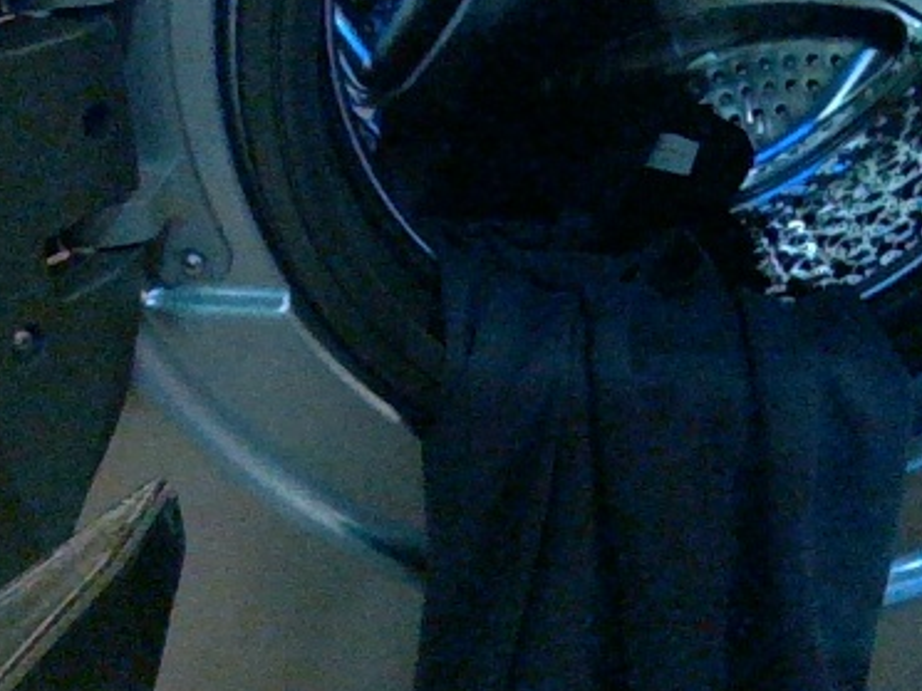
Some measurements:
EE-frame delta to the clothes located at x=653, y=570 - right 6.0 cm, down 21.3 cm and forward 21.7 cm
